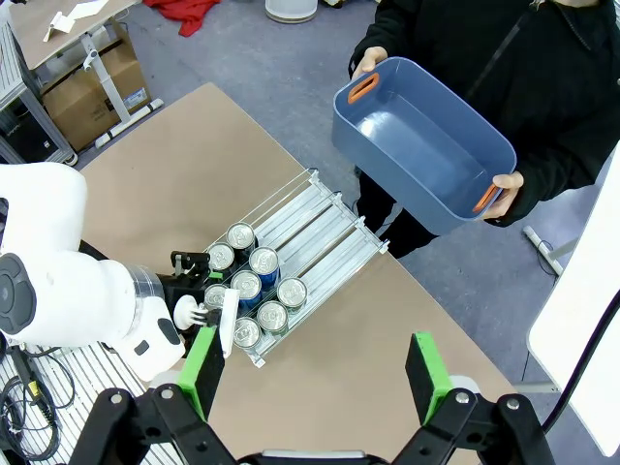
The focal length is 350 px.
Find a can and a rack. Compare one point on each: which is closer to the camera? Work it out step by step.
Can: at (272, 315), depth ≈ 56.4 cm
Rack: at (322, 242), depth ≈ 75.9 cm
Depths: 56.4 < 75.9
Closer: can
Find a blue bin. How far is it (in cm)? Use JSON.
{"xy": [403, 126], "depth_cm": 60.8}
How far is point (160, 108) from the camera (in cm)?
189.5
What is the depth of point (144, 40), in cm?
212.5
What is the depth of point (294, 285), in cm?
58.7
